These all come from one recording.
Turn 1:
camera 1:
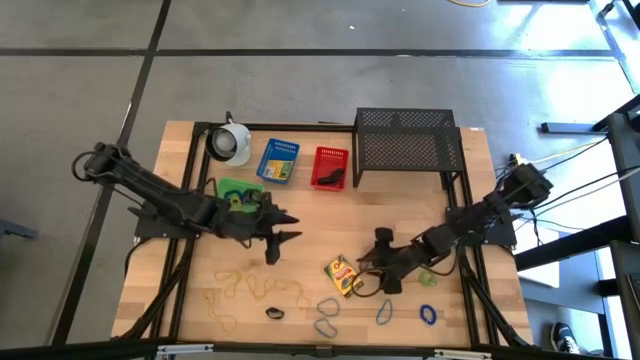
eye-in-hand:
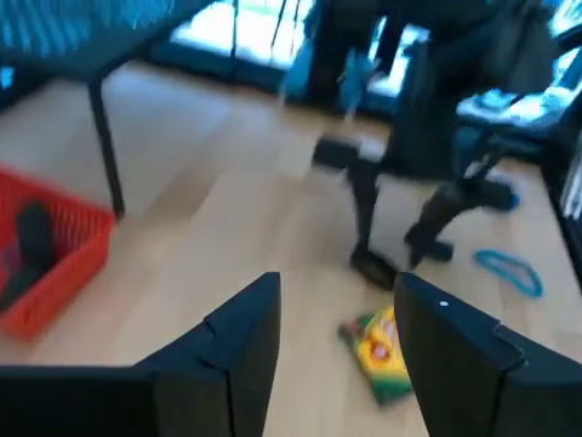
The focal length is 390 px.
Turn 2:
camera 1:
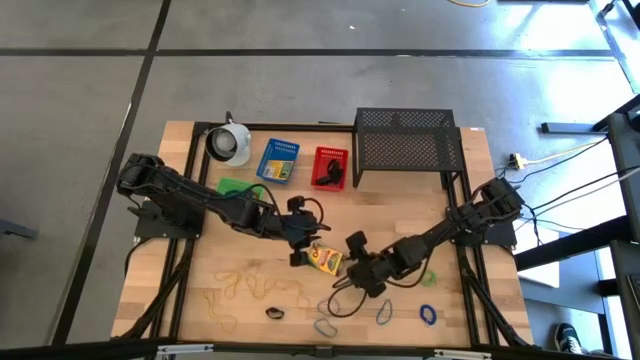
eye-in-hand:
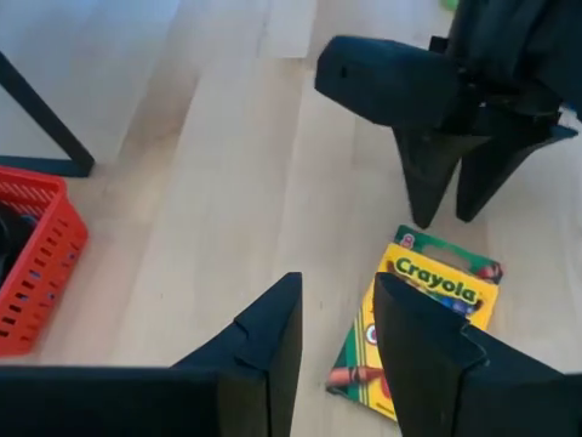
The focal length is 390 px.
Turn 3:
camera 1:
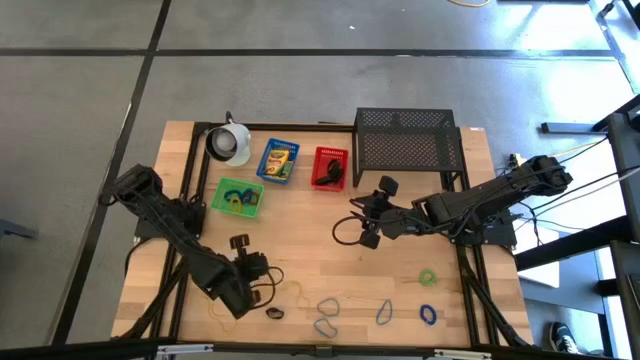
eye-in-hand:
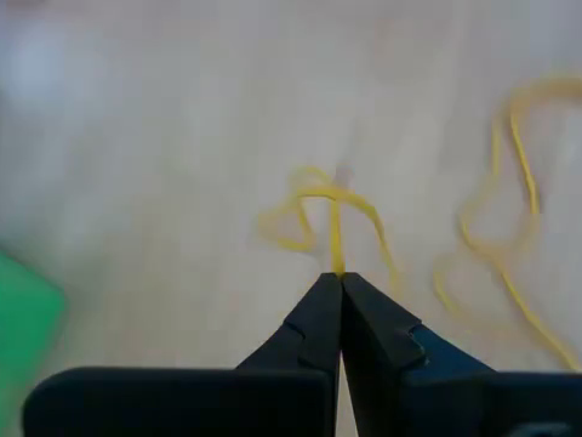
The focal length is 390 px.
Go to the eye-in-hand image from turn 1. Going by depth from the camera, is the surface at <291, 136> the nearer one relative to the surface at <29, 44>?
No
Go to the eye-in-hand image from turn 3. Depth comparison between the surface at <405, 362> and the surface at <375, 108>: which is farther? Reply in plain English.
The surface at <375, 108> is the more distant one.
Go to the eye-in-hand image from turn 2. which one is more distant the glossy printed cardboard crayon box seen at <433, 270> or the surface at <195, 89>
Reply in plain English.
It's the surface at <195, 89>.
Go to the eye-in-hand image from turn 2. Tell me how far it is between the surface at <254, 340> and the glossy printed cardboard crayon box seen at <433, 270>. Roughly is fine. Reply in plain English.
199mm
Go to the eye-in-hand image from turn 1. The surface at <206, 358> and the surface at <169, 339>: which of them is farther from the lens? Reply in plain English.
The surface at <169, 339> is the more distant one.
